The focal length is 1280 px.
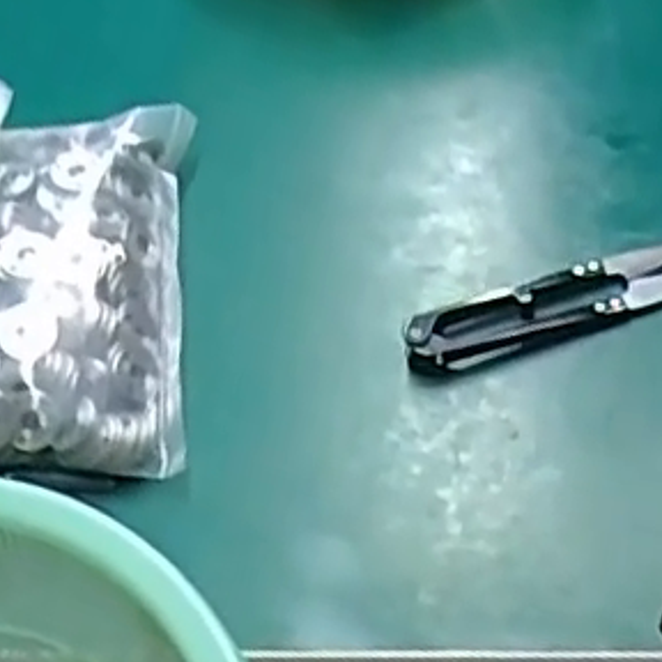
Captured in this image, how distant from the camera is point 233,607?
350 millimetres

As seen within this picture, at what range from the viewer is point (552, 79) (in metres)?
0.478

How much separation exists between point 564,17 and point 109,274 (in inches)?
8.42

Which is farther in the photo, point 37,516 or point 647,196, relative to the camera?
point 647,196

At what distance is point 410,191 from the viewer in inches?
17.70

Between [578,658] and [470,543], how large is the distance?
0.148ft

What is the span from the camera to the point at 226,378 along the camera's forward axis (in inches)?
15.92

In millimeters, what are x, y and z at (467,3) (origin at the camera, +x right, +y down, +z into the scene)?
(58, -138, 530)

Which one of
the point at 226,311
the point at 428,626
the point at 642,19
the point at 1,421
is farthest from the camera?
the point at 642,19

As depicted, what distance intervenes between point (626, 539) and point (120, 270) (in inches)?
7.00

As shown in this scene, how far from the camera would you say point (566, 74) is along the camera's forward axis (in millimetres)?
477

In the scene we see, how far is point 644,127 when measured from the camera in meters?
0.455

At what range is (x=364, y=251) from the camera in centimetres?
43.2

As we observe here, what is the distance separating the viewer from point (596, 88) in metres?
0.466

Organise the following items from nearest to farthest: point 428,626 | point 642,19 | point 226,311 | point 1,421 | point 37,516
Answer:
point 37,516 < point 428,626 < point 1,421 < point 226,311 < point 642,19

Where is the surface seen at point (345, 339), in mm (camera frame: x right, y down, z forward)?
(5, 2, 414)

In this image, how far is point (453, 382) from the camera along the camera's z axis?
39.4 cm

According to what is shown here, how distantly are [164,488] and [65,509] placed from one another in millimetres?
73

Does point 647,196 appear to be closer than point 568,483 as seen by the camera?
No

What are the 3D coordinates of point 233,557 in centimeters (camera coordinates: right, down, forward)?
(-2.7, 6.2, 35.9)

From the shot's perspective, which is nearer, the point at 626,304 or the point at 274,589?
the point at 274,589

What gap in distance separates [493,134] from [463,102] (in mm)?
27

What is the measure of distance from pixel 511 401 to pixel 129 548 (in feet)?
0.451
